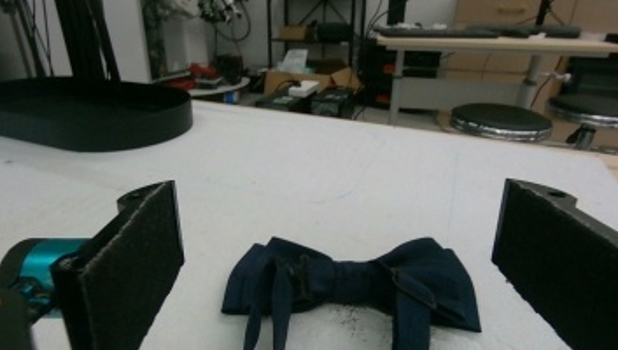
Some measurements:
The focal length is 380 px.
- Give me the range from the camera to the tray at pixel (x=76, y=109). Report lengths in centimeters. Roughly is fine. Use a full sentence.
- From the viewpoint of this photo, the tray at pixel (x=76, y=109) is 49 cm away.
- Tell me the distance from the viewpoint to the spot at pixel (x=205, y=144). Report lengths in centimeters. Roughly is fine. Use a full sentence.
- The spot at pixel (x=205, y=144) lies at roughly 38 cm from the camera.
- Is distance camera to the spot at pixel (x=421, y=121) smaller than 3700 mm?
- yes
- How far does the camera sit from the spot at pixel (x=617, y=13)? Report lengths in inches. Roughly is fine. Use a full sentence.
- The range from the camera to the spot at pixel (x=617, y=13) is 66 in.
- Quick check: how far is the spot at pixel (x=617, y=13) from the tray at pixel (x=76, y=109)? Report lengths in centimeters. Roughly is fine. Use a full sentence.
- A string stretched from the spot at pixel (x=617, y=13) to the tray at pixel (x=76, y=109) would measure 209 cm.
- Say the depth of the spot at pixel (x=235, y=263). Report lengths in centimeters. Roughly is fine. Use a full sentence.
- The z-distance from the camera to the spot at pixel (x=235, y=263) is 21 cm.
